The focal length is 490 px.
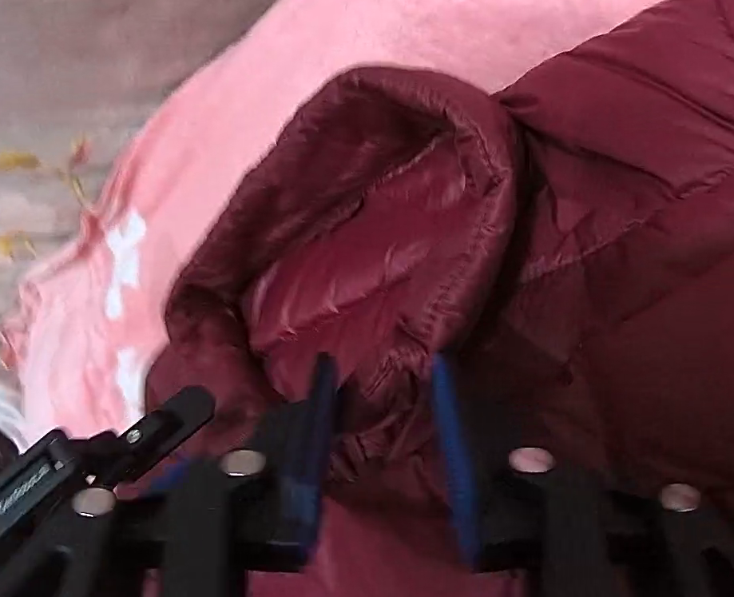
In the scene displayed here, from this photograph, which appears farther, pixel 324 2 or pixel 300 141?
pixel 324 2

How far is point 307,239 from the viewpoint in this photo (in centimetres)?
22.2

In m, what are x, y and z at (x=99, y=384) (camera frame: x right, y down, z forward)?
(-0.276, 0.095, 0.455)

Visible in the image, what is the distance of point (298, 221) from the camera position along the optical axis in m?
0.21

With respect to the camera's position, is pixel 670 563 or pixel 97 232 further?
pixel 97 232

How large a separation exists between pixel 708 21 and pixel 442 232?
10.8cm

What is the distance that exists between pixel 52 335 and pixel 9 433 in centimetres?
26.3

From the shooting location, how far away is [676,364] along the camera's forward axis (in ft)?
0.30

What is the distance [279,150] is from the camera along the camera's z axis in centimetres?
18.4

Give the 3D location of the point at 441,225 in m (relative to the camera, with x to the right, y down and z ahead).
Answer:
(0.025, -0.025, 0.167)

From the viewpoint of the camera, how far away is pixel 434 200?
170 mm

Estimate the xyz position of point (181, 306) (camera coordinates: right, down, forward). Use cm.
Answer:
(-10.1, 0.6, 25.8)

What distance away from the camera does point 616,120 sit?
0.11 m

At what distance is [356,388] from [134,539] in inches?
2.60

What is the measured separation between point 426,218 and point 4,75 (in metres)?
0.32

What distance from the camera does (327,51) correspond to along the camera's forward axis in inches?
8.48

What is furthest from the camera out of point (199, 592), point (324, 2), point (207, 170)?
point (207, 170)

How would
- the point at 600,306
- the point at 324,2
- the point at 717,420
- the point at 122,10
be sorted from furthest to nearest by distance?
the point at 122,10 > the point at 324,2 > the point at 600,306 > the point at 717,420

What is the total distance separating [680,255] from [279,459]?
0.09 metres

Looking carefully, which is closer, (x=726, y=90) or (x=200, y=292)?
(x=726, y=90)

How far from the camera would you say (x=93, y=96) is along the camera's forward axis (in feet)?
1.05

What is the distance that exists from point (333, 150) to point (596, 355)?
118 mm

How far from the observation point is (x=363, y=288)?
19.1cm
